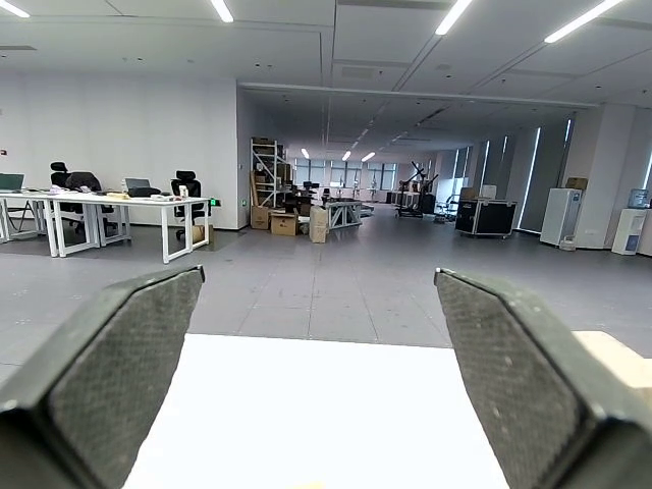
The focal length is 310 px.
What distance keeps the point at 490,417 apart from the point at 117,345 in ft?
0.304

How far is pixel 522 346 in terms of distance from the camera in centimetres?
6.2

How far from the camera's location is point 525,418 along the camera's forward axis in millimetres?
64

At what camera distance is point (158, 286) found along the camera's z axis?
70 millimetres

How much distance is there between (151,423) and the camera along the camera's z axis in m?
0.073

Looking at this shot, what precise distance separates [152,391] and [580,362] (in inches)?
3.50

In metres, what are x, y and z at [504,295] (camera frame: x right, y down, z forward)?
(0.039, 0.008, 0.067)

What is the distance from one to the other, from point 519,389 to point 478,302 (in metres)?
0.020

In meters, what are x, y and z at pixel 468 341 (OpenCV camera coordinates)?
(0.037, 0.021, 0.080)

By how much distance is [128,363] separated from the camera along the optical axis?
3.09 inches

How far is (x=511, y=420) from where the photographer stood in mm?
67

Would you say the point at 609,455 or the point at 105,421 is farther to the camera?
the point at 105,421

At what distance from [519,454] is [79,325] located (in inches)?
3.93

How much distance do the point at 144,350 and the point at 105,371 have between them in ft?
0.056

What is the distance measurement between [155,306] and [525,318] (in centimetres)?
7.9

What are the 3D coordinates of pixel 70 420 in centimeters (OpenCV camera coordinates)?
(-5.6, 3.5, 6.8)

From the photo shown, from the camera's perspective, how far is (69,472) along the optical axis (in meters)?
0.073

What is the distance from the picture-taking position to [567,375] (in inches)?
2.21

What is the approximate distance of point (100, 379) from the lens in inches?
2.89

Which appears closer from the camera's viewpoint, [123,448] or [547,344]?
[547,344]
